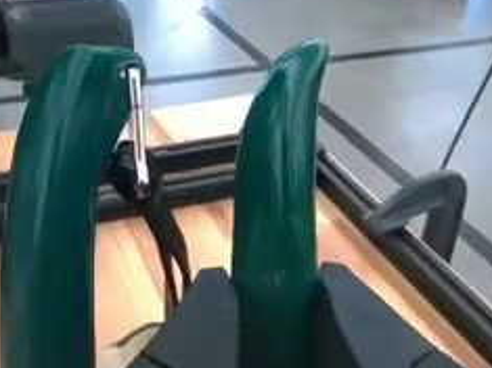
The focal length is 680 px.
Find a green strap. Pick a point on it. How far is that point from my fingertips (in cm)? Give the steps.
Where the fingertips would meet: pixel (260, 297), depth: about 10.9 cm
Green strap: pixel (277, 147), depth: about 10.6 cm
Ahead = object depth - fingertip depth = 10.6 - 10.9 = -0.3 cm
Right of the fingertips: about 0.2 cm
Down from the fingertips: about -2.4 cm
Total distance = sqrt(ahead^2 + right^2 + down^2) = sqrt((-0.3)^2 + 0.2^2 + (-2.4)^2) = 2.4 cm
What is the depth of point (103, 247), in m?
0.53
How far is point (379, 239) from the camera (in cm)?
53.1
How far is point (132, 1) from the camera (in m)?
3.76
